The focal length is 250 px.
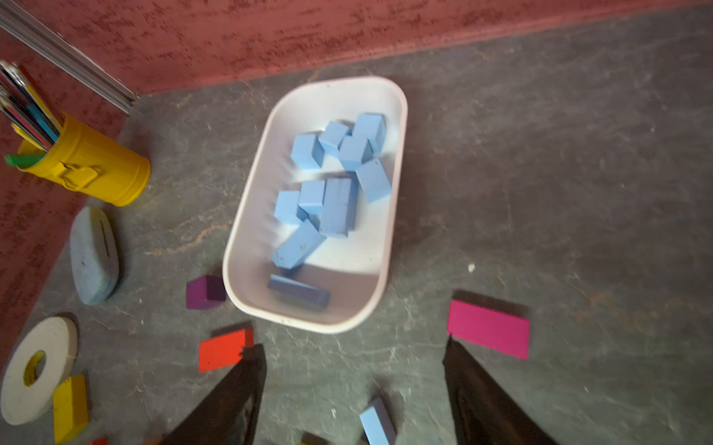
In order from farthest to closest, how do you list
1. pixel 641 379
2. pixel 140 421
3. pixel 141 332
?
pixel 141 332, pixel 140 421, pixel 641 379

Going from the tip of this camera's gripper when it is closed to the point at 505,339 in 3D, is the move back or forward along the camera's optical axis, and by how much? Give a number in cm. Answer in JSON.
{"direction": "forward", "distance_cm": 10.8}

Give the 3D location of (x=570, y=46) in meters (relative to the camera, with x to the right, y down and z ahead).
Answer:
(0.252, -0.184, 0.286)

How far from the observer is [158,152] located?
45.4cm

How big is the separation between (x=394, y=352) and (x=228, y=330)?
0.636 feet

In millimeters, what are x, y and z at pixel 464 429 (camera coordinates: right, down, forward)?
(37, 64, 81)

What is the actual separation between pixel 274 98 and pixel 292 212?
0.22 m

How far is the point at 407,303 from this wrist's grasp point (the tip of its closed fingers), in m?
0.16

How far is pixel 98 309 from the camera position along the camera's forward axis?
366 mm

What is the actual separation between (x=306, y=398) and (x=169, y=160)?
422 mm

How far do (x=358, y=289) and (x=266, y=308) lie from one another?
0.302 ft

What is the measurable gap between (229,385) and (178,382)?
30.5cm

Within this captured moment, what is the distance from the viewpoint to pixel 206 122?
0.44 metres

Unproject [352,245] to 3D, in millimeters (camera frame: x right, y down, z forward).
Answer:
(1, 28, 281)

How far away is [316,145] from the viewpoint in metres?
0.31

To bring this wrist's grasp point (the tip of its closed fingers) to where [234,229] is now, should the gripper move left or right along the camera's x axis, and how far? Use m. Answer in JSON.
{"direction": "left", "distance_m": 0.120}

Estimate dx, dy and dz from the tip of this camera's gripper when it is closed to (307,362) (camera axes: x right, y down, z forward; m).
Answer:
(-0.046, 0.088, 0.161)

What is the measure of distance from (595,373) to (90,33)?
32.05 inches

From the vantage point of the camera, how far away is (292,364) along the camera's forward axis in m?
0.26

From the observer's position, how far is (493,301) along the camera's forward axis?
0.23 meters

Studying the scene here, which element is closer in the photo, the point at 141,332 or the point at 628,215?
the point at 628,215

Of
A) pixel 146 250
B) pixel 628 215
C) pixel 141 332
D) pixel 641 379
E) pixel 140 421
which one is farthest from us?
pixel 146 250

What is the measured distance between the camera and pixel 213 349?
0.28 metres

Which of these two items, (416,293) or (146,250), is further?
(146,250)

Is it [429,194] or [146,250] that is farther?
[146,250]

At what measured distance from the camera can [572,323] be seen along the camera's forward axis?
0.20 m

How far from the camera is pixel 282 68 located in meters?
0.43
